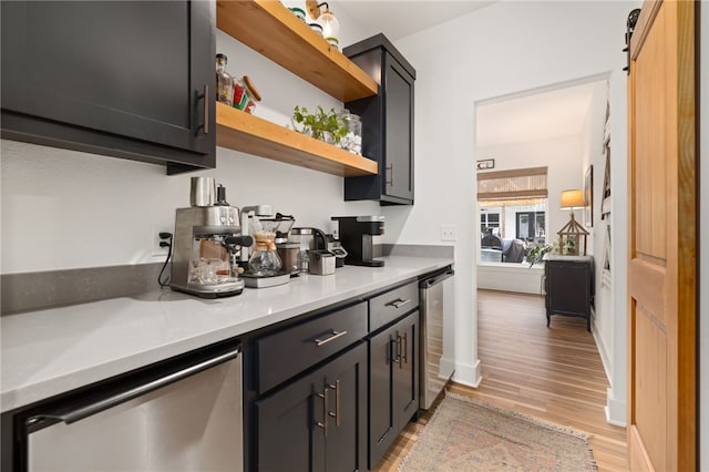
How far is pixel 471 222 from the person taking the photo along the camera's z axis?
2432mm

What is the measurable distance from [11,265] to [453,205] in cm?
238

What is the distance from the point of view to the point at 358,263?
2.01m

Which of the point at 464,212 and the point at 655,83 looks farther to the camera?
the point at 464,212

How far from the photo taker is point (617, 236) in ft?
6.60

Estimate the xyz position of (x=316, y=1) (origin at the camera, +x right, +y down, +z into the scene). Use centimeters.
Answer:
(-22, -136, 188)

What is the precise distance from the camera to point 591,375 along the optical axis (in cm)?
254

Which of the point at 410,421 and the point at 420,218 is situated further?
the point at 420,218

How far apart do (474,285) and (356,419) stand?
1.52 metres

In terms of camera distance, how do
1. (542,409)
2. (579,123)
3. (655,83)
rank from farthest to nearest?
(579,123) > (542,409) > (655,83)

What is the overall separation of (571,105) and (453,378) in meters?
3.86

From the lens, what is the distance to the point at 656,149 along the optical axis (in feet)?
3.74

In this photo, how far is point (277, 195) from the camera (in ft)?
5.97

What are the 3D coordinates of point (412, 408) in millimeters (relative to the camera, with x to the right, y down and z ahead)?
(324, 961, 1812)

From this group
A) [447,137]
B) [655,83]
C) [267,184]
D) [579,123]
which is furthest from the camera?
[579,123]

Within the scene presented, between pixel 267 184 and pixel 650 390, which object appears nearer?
pixel 650 390

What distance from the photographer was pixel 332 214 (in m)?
2.28

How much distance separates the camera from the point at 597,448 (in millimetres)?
1729

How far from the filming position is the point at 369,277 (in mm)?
1552

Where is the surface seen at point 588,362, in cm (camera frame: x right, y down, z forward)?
(200, 108, 278)

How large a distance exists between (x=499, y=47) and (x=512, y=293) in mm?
4349

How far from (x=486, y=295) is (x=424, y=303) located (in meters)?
4.08

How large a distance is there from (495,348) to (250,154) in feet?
9.16
